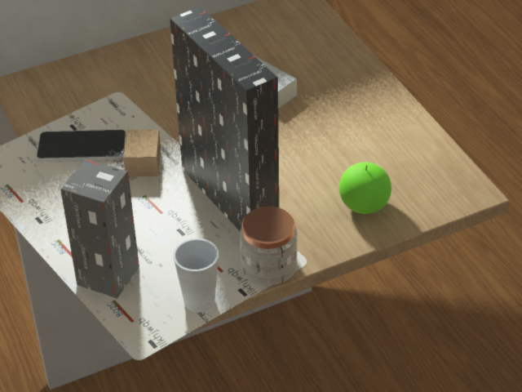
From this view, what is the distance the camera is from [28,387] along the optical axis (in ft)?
9.76

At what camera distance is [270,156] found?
1.93 metres

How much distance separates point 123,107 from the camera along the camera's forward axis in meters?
2.28

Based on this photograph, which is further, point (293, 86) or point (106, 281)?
point (293, 86)

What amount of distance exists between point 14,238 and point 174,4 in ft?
3.67

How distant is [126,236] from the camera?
191.9 cm

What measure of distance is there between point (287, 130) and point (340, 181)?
211 mm

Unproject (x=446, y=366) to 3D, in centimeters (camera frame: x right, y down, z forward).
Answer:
(43.3, 39.7, 299.8)

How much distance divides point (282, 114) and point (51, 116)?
408 millimetres

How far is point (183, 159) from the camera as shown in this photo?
2138 mm

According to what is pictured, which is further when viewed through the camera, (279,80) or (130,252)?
(279,80)

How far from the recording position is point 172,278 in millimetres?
1980

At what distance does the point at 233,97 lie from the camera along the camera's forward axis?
1865 mm

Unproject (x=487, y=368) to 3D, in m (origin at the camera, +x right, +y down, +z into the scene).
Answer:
(0.527, 0.402, 2.991)

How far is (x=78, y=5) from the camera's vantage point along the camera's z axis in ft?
7.66

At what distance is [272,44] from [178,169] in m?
0.38

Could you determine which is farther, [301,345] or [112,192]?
[301,345]
